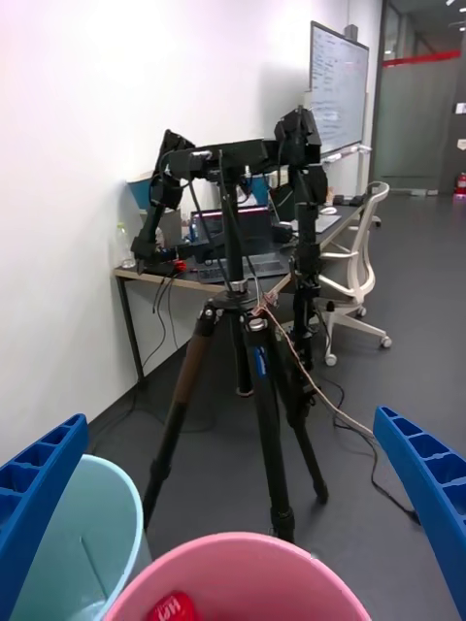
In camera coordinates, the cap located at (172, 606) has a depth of 0.244 m.
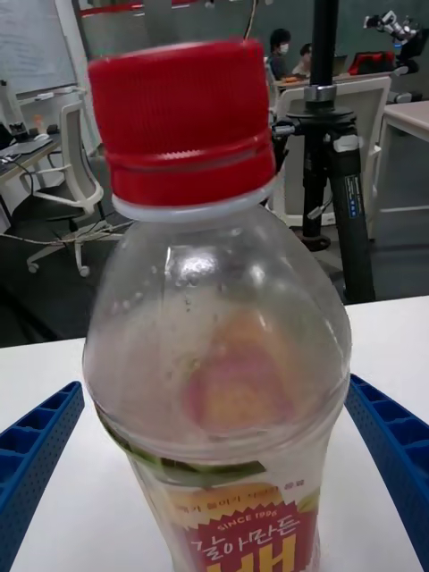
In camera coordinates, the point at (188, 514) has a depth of 0.082 m.
